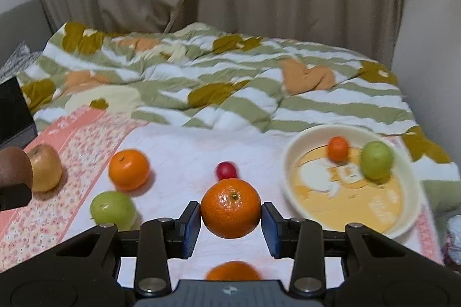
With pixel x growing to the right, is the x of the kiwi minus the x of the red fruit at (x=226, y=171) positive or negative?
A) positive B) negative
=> B)
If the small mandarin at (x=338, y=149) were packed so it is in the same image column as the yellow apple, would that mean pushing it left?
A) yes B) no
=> A)
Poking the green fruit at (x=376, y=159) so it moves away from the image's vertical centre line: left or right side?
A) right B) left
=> B)
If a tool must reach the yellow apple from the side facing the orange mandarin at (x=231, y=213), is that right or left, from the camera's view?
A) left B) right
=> B)
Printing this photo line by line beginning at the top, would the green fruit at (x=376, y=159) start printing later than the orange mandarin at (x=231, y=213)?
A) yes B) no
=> B)
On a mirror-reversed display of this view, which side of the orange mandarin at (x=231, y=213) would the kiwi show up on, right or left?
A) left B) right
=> B)
